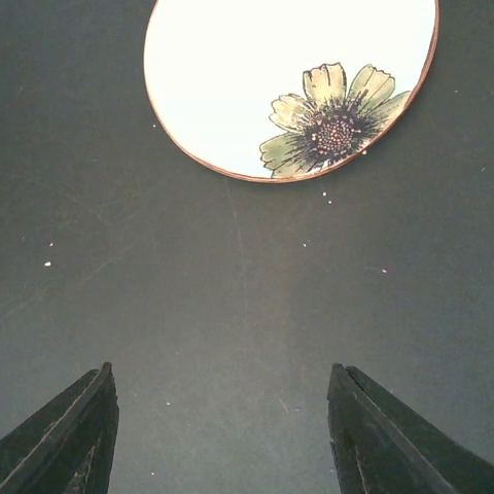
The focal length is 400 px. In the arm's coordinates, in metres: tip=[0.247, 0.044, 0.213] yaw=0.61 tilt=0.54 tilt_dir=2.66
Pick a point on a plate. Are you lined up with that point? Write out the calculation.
Plate: at (271, 92)
Spot straight below the gripper: (297, 300)
Error right in the image ≈ -0.017 m
Error up in the image ≈ 0.152 m
Image right, in the arm's axes = (cos(yaw), sin(yaw)) = (cos(0.61), sin(0.61)) = (0.820, 0.573)
Image up, in the arm's axes = (-sin(yaw), cos(yaw)) = (-0.573, 0.820)
Move = error right · image right + error up · image up = -0.017 · (0.820, 0.573) + 0.152 · (-0.573, 0.820) = (-0.101, 0.115) m
New position = tip + move = (0.247, 0.044) + (-0.101, 0.115) = (0.146, 0.159) m
Length of the move = √((-0.101)² + 0.115²) = 0.153 m
Lined up (within 0.02 m)? 0.153 ≥ 0.02, so no
